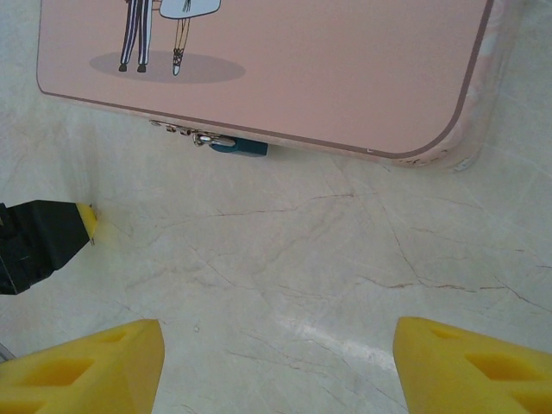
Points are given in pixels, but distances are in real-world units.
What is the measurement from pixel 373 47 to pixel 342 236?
11.6 cm

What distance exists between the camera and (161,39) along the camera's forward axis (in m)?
0.143

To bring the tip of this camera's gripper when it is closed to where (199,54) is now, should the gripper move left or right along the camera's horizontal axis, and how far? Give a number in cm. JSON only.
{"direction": "left", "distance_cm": 3.0}

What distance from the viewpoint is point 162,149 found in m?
0.275

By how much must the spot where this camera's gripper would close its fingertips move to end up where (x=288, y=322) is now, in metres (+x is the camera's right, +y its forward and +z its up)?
(0.009, 0.121, -0.037)

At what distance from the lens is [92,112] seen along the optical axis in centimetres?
33.3

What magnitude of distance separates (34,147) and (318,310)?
15.75 inches

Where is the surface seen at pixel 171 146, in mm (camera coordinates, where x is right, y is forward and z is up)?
(-80, 270, 49)

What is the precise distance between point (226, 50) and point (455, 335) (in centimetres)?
11.4

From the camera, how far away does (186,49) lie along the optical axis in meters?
0.135

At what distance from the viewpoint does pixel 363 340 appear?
187mm

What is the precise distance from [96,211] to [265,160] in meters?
0.210

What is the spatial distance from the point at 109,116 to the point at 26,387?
30.3 cm

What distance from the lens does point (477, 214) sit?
155 mm

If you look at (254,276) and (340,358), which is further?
(254,276)

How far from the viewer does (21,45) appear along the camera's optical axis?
417 mm

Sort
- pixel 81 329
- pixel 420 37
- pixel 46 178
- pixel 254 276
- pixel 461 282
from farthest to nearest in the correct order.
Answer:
pixel 46 178
pixel 81 329
pixel 254 276
pixel 461 282
pixel 420 37

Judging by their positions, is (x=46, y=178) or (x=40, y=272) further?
(x=46, y=178)

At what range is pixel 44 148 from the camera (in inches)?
15.48

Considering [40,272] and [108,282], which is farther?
[108,282]

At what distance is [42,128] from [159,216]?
232 mm

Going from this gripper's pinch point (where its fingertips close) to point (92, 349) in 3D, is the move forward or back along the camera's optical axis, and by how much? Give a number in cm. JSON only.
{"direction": "back", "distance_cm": 1.9}

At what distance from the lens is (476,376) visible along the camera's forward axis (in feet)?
0.201

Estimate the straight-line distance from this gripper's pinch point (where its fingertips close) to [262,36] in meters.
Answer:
0.095

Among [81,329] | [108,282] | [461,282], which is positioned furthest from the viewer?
[81,329]

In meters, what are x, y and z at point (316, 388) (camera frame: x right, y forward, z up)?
(0.027, 0.205, -0.110)

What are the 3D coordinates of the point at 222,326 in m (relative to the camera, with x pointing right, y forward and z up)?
(-0.036, 0.246, -0.086)
